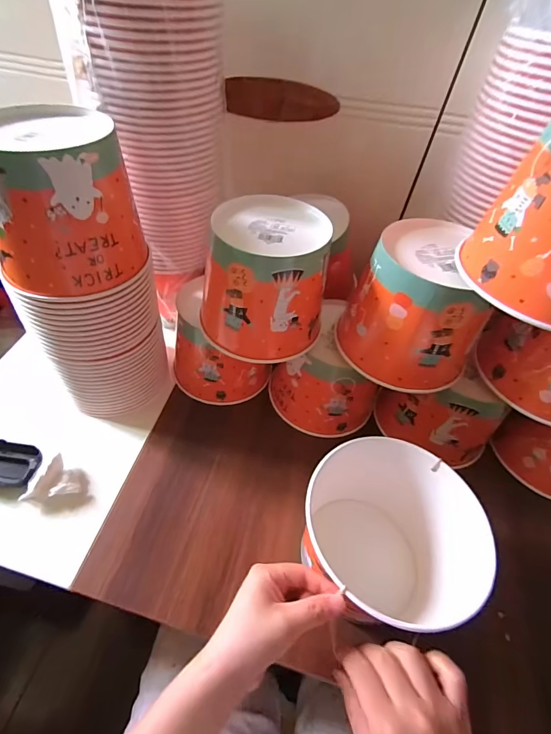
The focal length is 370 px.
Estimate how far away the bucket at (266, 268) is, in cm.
44.7
